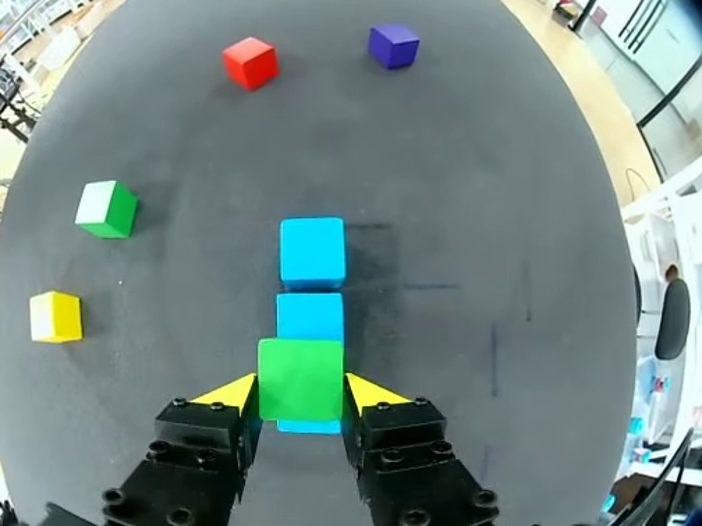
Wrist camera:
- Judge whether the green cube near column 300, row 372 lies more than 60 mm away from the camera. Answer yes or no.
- yes
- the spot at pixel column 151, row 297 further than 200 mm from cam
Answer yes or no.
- no
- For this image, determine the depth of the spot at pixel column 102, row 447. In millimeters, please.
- about 116 mm
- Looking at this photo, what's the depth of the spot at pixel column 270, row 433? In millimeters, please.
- about 138 mm
